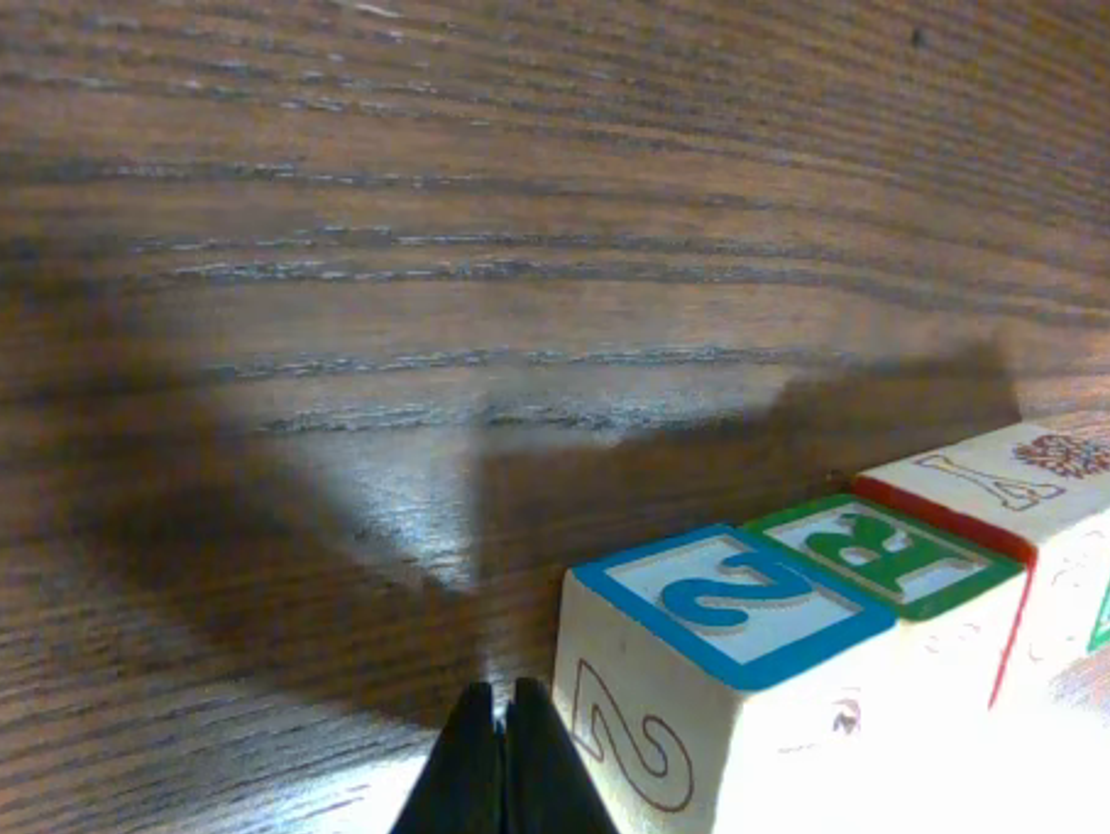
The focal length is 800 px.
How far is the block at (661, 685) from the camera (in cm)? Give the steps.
Real span ~ 3.6 cm
Edge pixels: (559, 639), (837, 766)
Span in the image = sqrt((837 - 559)**2 + (766 - 639)**2) = 306 px
Depth = focal length * real span / span in the image = 800 * 3.6 / 306 = 9.4 cm
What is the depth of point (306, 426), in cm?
7.6
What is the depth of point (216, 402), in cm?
7.0
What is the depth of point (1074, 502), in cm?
12.2
